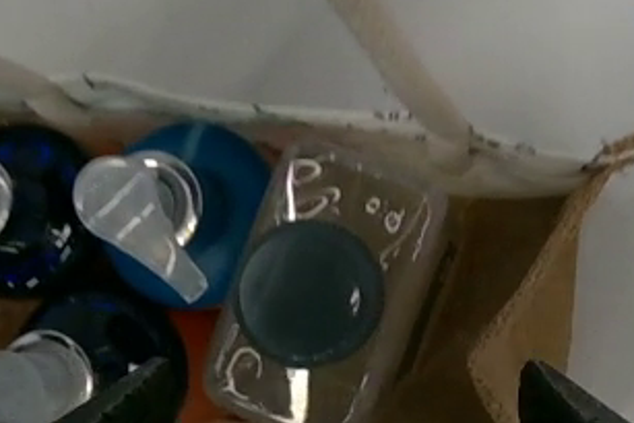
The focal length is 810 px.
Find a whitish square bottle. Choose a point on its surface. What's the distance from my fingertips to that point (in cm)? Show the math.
Where the fingertips would meet: pixel (343, 370), depth ~ 14.9 cm
Whitish square bottle: pixel (319, 298), depth ~ 18.4 cm
Ahead = object depth - fingertip depth = 18.4 - 14.9 = 3.5 cm
Right of the fingertips ~ -0.6 cm
Down from the fingertips ~ -1.2 cm
Total distance = sqrt(ahead**2 + right**2 + down**2) = sqrt(3.5**2 + (-0.6)**2 + (-1.2)**2) = 3.7 cm
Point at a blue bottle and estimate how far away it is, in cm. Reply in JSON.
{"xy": [199, 182], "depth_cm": 22.2}
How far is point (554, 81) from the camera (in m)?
0.357
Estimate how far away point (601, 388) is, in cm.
34.9
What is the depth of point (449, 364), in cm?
35.3
